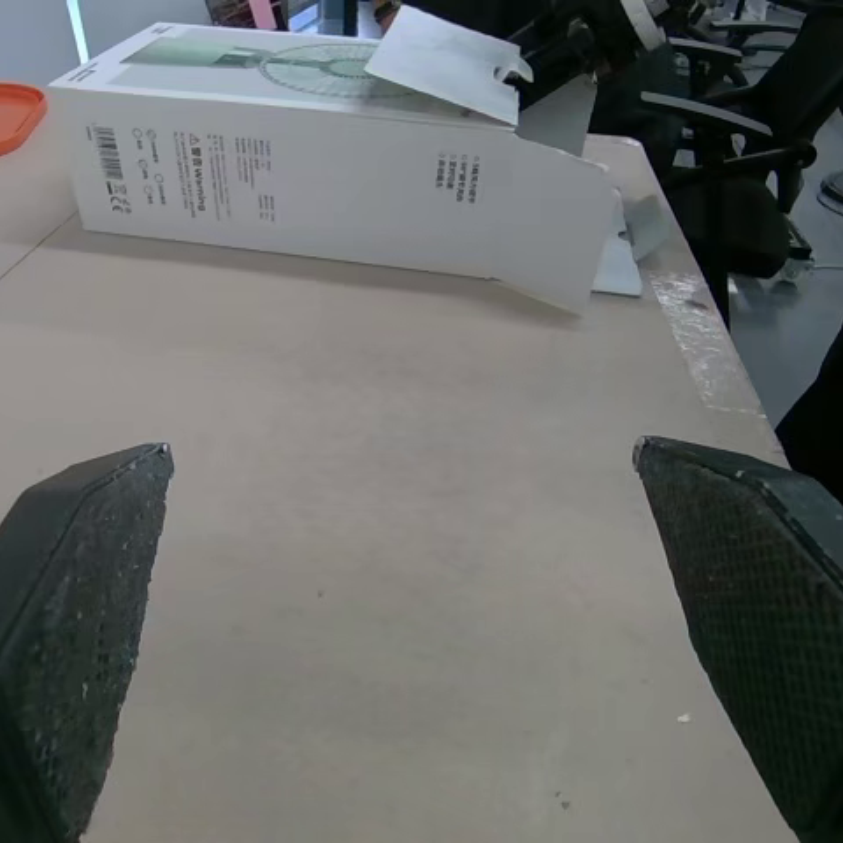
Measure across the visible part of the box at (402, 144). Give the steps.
Real size ≈ 28.0 cm
Endpoints: (51, 86), (606, 178)
Size in pixels = √((606 − 51)² + (178 − 86)²) = 563 px
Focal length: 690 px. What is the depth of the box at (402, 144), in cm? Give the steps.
Depth = focal length × real size ÷ size in pixels = 690 × 28.0 ÷ 563 = 34.3 cm
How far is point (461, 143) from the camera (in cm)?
33.3
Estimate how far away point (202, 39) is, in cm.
44.0
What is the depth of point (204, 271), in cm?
37.0
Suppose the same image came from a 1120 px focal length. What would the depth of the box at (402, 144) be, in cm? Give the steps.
Depth = focal length × real size ÷ size in pixels = 1120 × 28.0 ÷ 563 = 55.7 cm
